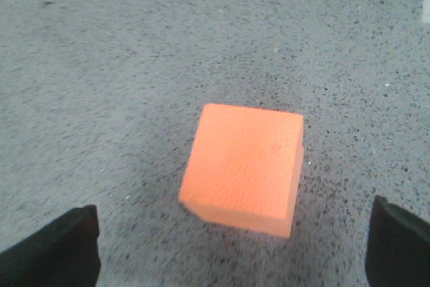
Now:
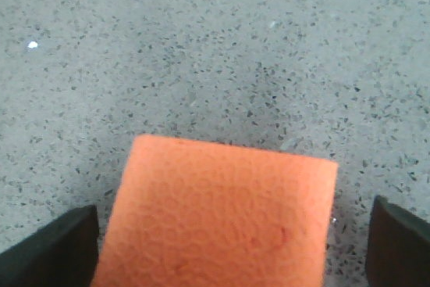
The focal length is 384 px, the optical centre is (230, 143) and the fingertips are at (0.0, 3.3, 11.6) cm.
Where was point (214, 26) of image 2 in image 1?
[240, 50]
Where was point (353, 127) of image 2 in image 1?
[322, 111]
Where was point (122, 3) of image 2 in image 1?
[182, 35]
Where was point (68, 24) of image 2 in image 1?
[148, 48]
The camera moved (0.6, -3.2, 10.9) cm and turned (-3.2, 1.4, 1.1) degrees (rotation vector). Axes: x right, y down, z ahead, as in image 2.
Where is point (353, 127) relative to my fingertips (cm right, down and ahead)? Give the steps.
Same point in image 1: (322, 111)
Lens distortion: small
Corrected for the turn = (322, 111) rotated by (3.2, -1.4, -1.1) degrees = (312, 88)
Shift in x = 312 − 353 = -41 px
Pixels from centre = 312 − 230 = 82 px
Depth = (focal length × move right − pixels from centre × move ahead) / shift = (384 × 0.6 − 82 × 10.9) / (-41) = (230.4 − 893.8) / (-41) = -663.4 / (-41) = 16.2 cm
Right of the camera = (x − centre x) × depth / focal length = (353 − 230) × 16.2 / 384 = 5.2 cm
Down from the camera = (y − centre y) × depth / focal length = (127 − 143) × 16.2 / 384 = -0.7 cm
From the fingertips = (right, down, depth) − fingertips = (5.2, -0.7, 16.2) − (0.0, 3.3, 11.6) = (5.2, -4.0, 4.6) cm
Would closing now pinch that exact spot? no
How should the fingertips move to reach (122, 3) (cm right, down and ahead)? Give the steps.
Same point in image 1: (182, 35)
Lens distortion: small
Corrected for the turn = (182, 35) rotated by (3.2, -1.4, -1.1) degrees = (169, 12)
Shift in x = 169 − 122 = 47 px
Pixels from centre = 169 − 230 = -61 px
Depth = (focal length × move right − pixels from centre × move ahead) / shift = (384 × 0.6 − (-61) × 10.9) / 47 = (230.4 − (-664.9)) / 47 = 895.3 / 47 = 19.0 cm
Right of the camera = (x − centre x) × depth / focal length = (122 − 230) × 19.0 / 384 = -5.3 cm
Down from the camera = (y − centre y) × depth / focal length = (3 − 143) × 19.0 / 384 = -6.9 cm
From the fingertips = (right, down, depth) − fingertips = (-5.3, -6.9, 19.0) − (0.0, 3.3, 11.6) = (-5.3, -10.2, 7.4) cm
Would closing now pinch that exact spot? no
